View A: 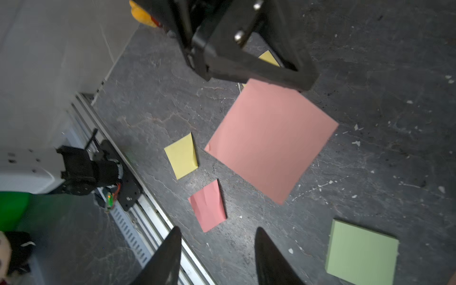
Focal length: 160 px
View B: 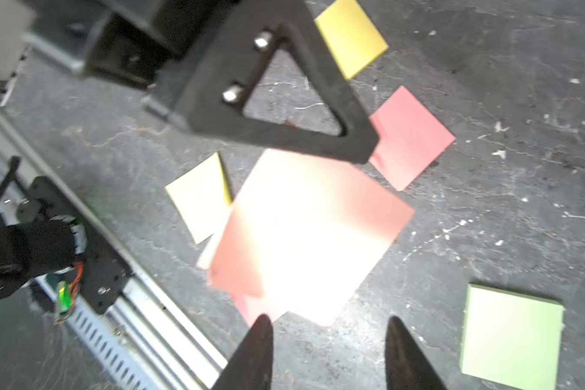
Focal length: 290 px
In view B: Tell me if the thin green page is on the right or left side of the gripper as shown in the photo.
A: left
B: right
B

